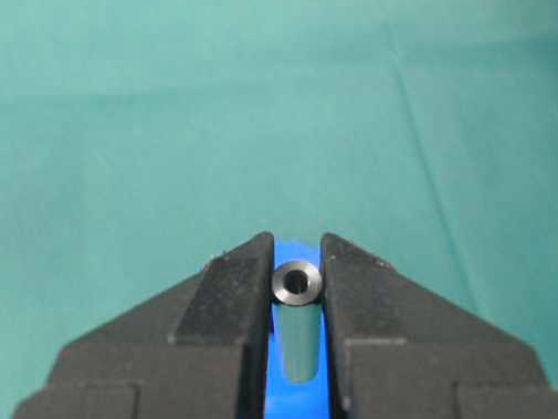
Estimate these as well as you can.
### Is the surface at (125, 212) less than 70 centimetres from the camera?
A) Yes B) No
A)

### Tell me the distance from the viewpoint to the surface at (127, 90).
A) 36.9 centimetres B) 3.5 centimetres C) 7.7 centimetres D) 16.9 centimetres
A)

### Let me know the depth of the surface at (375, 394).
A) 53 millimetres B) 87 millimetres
B)

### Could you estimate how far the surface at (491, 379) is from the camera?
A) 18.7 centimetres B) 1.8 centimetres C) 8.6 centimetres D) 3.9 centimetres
C)

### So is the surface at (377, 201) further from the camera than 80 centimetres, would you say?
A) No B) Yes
A)

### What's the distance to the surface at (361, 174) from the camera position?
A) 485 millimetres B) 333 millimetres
B)

